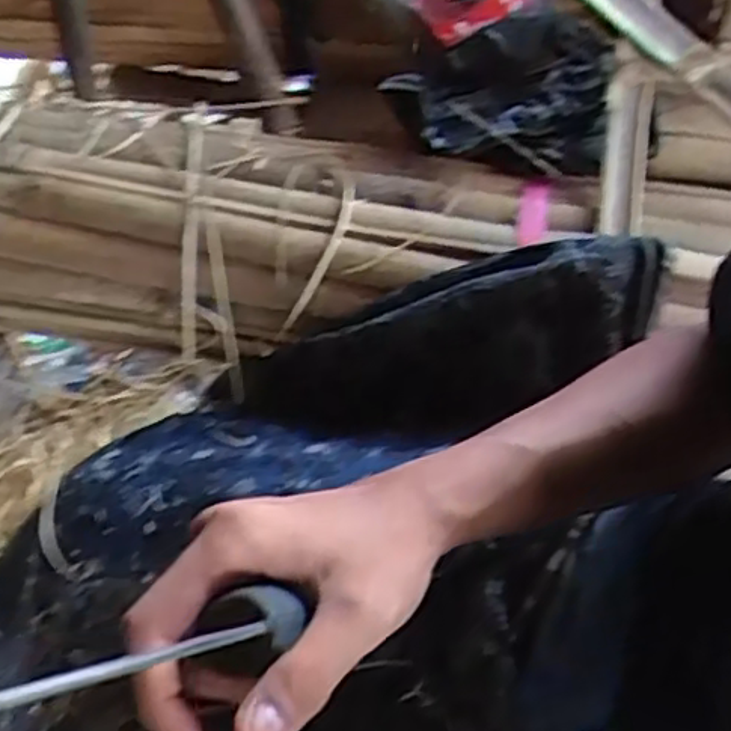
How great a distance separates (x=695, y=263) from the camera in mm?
612

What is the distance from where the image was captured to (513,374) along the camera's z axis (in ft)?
2.083

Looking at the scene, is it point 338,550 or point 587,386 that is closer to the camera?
point 338,550

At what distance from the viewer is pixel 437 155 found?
0.675m

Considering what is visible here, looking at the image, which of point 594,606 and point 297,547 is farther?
point 594,606

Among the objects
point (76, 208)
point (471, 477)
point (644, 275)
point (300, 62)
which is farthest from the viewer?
point (300, 62)

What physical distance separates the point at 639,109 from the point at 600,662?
0.404m

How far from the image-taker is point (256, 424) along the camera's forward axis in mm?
655

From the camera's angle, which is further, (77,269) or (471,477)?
(77,269)

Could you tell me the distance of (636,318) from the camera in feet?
2.012

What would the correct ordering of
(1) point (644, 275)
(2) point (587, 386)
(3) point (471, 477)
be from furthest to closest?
(1) point (644, 275)
(2) point (587, 386)
(3) point (471, 477)

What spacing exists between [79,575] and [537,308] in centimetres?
37.3

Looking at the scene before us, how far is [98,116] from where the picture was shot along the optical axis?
723 mm

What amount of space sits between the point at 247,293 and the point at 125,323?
106mm

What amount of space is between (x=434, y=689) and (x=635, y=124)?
42.7 centimetres

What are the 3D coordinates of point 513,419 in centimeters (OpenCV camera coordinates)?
(7.4, 2.7, 44.5)

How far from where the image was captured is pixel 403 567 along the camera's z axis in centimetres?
34.5

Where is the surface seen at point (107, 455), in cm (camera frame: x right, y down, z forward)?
(-19.2, 6.7, 65.6)

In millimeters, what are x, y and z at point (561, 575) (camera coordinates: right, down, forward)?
(114, 122, 514)

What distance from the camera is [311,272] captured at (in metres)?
0.656

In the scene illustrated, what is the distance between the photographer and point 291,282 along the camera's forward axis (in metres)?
0.659

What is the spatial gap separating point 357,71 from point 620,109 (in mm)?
323

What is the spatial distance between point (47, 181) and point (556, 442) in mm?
460
